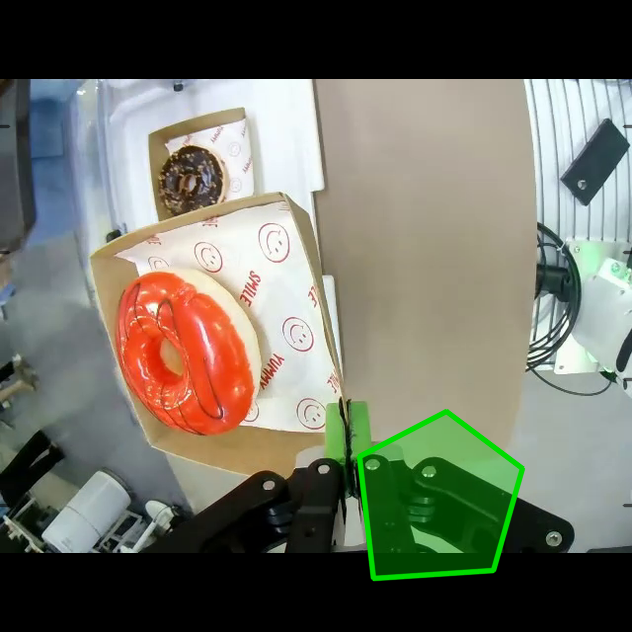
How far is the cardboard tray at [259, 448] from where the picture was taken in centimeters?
20.1 cm

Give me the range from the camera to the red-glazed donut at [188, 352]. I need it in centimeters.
15.2 cm

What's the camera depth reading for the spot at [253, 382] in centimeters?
16.1 cm

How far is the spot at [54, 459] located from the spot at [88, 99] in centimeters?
363.4 cm

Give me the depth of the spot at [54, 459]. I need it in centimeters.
269.5 cm

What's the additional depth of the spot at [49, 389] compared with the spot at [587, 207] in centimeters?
189.5 cm

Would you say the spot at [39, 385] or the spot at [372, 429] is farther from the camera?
the spot at [39, 385]

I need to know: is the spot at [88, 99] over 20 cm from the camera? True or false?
true

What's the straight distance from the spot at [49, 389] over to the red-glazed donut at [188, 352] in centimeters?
307.7 cm

